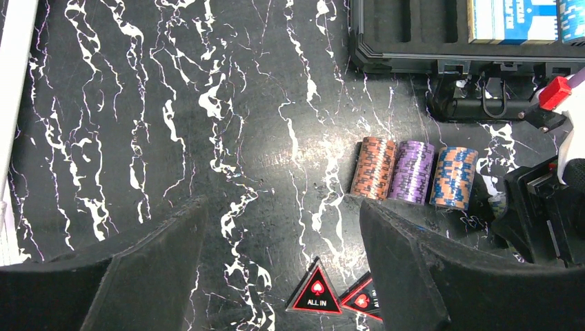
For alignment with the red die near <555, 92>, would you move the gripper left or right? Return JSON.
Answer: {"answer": "right"}
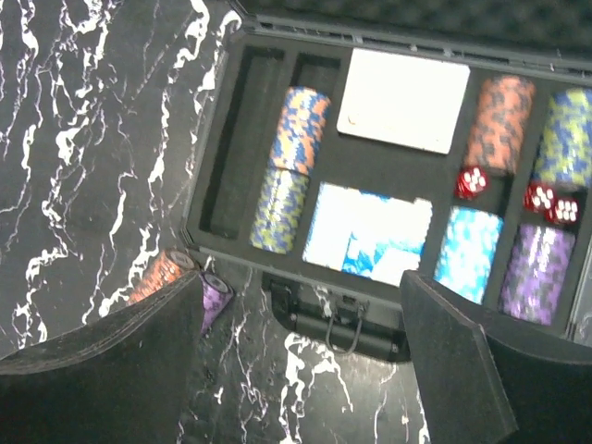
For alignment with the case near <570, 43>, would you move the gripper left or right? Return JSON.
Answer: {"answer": "right"}
